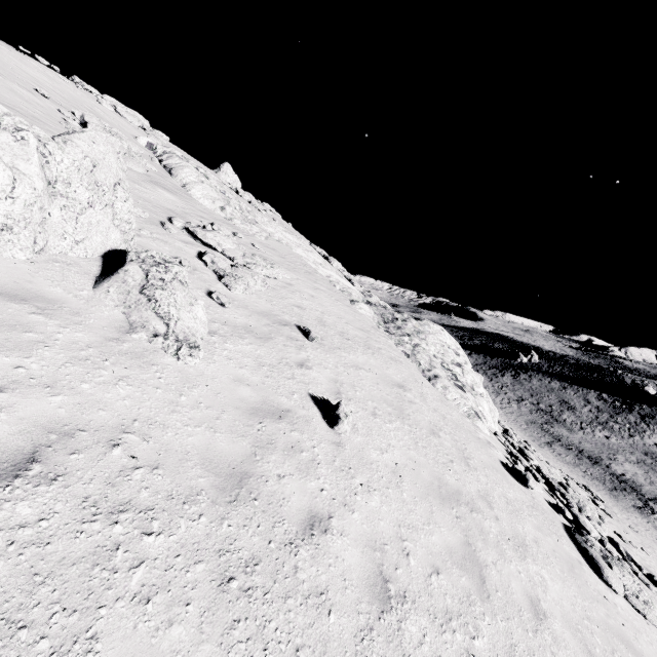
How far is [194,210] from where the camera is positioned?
1477 centimetres

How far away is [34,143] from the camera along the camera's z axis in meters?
5.62

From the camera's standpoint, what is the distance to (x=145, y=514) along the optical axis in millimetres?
3328

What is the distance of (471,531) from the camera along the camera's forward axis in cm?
625

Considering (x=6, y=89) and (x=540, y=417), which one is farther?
(x=540, y=417)

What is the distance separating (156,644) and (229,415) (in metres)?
2.89

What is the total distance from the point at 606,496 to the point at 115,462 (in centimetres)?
3948

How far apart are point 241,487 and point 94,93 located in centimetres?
3024

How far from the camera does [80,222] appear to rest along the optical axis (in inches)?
257

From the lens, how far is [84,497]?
3174mm

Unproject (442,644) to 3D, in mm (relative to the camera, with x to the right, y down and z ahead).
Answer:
(1369, 3776, 3930)

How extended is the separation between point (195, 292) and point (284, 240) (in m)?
14.4

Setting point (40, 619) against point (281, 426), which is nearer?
point (40, 619)

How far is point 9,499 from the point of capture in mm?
2857

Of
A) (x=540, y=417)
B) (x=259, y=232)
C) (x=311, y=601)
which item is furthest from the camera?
(x=540, y=417)

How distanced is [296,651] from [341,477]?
2522 millimetres

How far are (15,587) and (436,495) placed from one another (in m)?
6.33

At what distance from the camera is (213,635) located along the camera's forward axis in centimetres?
281

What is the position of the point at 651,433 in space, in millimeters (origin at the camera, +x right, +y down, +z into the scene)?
(50492, 16456, 51375)

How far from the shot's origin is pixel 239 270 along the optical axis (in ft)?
35.4

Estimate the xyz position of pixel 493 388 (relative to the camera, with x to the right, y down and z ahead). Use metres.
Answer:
(29.31, 10.68, 58.44)

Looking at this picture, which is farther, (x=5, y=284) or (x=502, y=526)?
(x=502, y=526)

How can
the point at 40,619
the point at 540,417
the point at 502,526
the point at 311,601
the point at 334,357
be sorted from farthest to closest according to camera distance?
the point at 540,417 → the point at 334,357 → the point at 502,526 → the point at 311,601 → the point at 40,619
